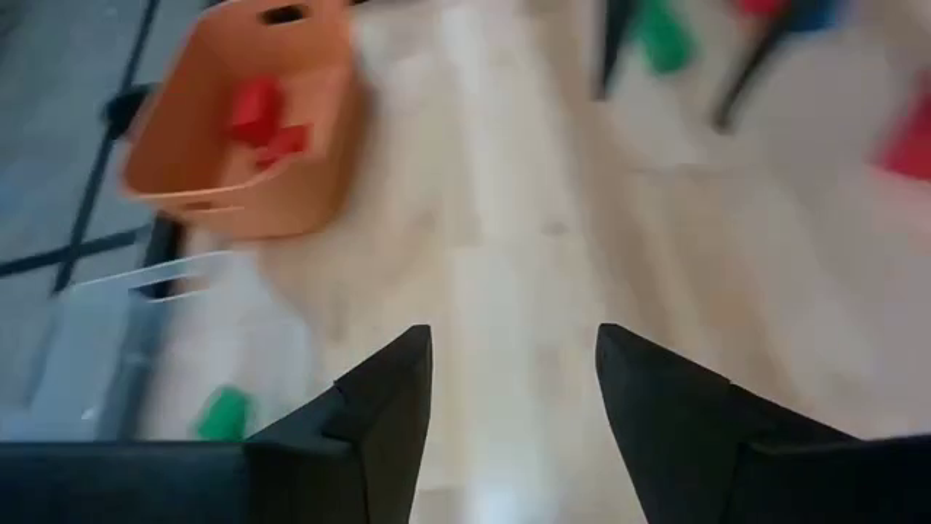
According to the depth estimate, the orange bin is 41.5 cm from the camera.
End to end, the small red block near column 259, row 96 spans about 6.2 cm.
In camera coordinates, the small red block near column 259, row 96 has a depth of 39.1 cm.
